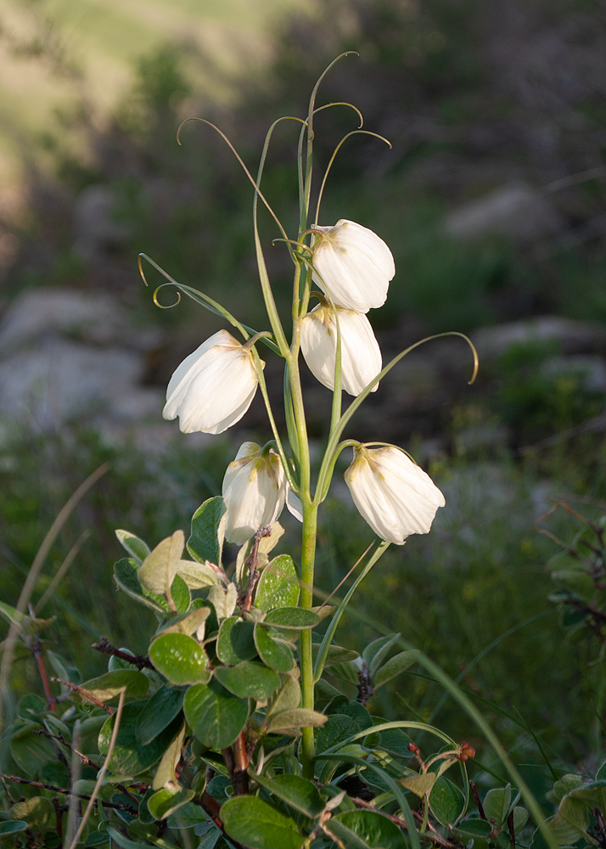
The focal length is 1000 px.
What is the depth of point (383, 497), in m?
0.347
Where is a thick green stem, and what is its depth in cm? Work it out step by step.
Location: (307, 634)
Opposite edges: (307, 502), (307, 777)
Apparent size = 777 − 502 = 275 px
Real size ≈ 9.1 cm
Distance from the camera = focal length × real size / apparent size = 1000 × 9.1 / 275 = 33.1 cm
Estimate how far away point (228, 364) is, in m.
0.343
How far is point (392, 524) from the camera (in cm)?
34.7
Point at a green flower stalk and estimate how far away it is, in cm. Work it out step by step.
Location: (333, 365)
Opposite edges: (308, 778), (318, 80)
Apparent size = √((318 − 308)² + (778 − 80)²) = 698 px
Real size ≈ 24.3 cm
Distance from the camera = focal length × real size / apparent size = 1000 × 24.3 / 698 = 34.8 cm
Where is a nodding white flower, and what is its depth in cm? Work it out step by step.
Location: (212, 385)
Opposite edges: (181, 429), (242, 345)
Apparent size = √((242 − 181)² + (429 − 345)²) = 104 px
Real size ≈ 3.6 cm
Distance from the camera = focal length × real size / apparent size = 1000 × 3.6 / 104 = 34.6 cm
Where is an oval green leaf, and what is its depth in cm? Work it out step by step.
Location: (131, 745)
Opposite edges: (102, 754), (181, 724)
Apparent size = √((181 − 102)² + (754 − 724)²) = 85 px
Real size ≈ 2.7 cm
Distance from the camera = focal length × real size / apparent size = 1000 × 2.7 / 85 = 31.8 cm
